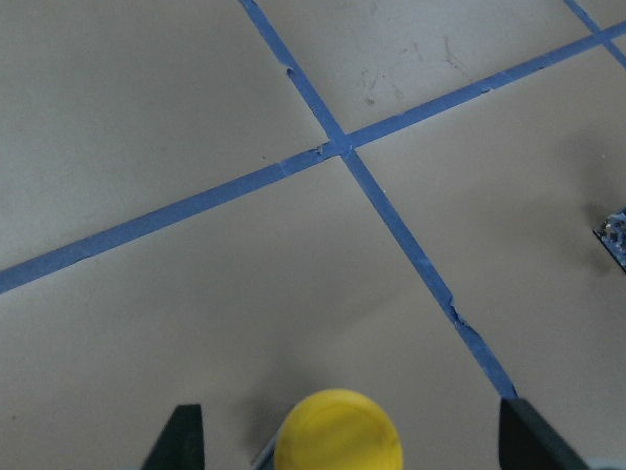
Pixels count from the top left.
### Give me the range from the camera to the surface at (262, 76). In millimeters, please. A rough figure will do. Format: JSON
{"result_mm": 293}

### How far away does the surface at (284, 68) sit from the point where this was shot, in millimeters? A rough figure will do. Format: JSON
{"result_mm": 298}

### Determine whether the surface at (129, 346) is positioned farther from the camera than the surface at (588, 272). Format: JSON
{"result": false}

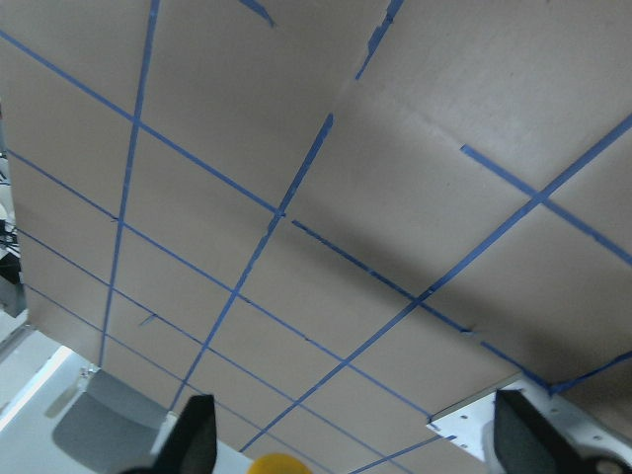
### Give me the range from the camera to the surface at (137, 346). In millimeters, please. A rough figure will do. Format: JSON
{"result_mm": 1145}

### How far away does the surface at (403, 20) sit from the point where this was shot, in millimeters? A rough figure will do. Format: JSON
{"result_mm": 439}

### Determine whether the surface at (87, 306) is positioned farther from the camera than the surface at (573, 278). Format: JSON
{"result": true}

